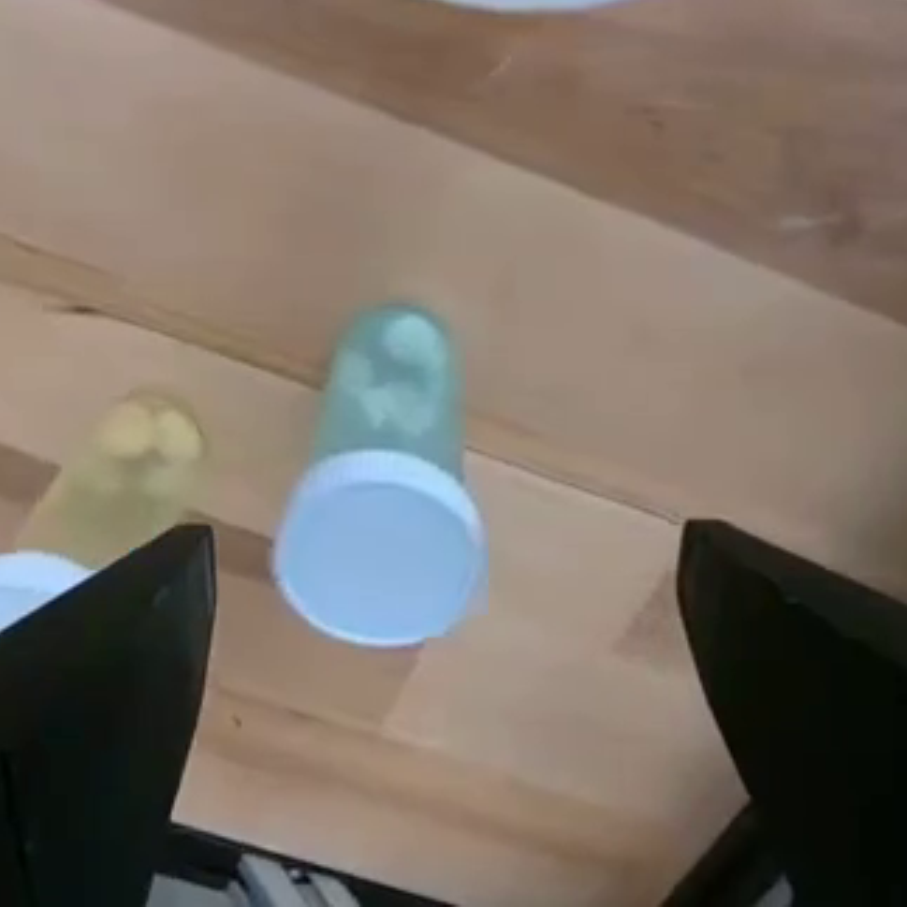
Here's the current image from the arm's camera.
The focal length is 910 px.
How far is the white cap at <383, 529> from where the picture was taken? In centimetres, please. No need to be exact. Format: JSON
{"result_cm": 11}
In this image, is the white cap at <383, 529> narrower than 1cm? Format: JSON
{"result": false}
